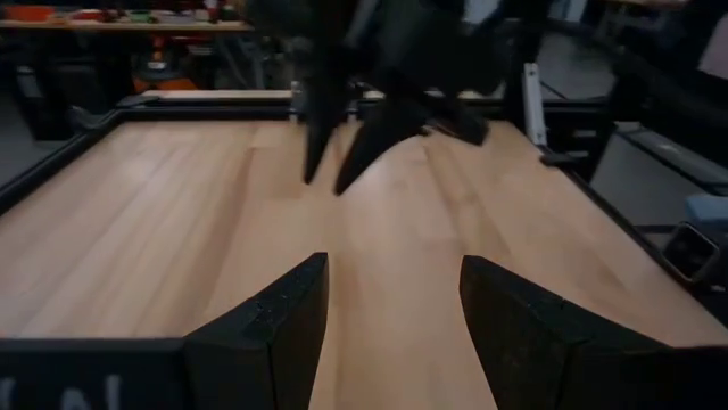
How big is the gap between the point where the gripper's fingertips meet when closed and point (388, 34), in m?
0.158

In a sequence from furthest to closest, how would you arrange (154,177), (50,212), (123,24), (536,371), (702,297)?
(123,24) > (154,177) > (50,212) > (702,297) > (536,371)

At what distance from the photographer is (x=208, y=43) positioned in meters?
2.880

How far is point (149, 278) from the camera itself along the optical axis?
343 millimetres

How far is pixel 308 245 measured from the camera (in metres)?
0.391

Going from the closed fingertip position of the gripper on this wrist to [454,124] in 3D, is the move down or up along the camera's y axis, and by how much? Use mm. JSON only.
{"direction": "up", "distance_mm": 76}

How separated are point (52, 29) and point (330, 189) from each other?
3.102 metres

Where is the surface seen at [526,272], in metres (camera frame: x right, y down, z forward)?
(0.158, 0.064, 0.364)

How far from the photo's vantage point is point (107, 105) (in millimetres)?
2492

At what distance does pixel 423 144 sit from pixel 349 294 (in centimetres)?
34.8

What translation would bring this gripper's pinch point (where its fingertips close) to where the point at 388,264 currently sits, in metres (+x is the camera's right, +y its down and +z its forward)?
(0.012, 0.037, 0.259)

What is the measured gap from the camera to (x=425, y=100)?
0.819ft

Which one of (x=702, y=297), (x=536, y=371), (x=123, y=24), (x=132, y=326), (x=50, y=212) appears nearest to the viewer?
(x=536, y=371)

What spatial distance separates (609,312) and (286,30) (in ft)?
1.128

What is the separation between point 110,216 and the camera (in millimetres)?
422

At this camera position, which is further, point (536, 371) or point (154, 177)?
point (154, 177)

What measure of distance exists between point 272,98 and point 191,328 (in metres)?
0.540

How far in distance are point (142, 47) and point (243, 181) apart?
2.775 meters

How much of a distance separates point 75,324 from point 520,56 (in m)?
0.719

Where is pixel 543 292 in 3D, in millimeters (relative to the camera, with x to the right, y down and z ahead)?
(38, 18, 79)

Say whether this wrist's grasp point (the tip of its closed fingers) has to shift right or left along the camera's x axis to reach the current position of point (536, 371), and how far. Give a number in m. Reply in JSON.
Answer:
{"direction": "right", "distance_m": 0.022}

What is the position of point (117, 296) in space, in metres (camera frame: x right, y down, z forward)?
(-0.220, 0.078, 0.323)

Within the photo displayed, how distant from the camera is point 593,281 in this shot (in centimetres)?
35.4

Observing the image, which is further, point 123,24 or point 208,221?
point 123,24

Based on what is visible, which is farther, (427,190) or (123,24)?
(123,24)

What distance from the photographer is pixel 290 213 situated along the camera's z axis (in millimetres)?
439

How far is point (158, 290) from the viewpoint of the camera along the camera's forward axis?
0.331 m
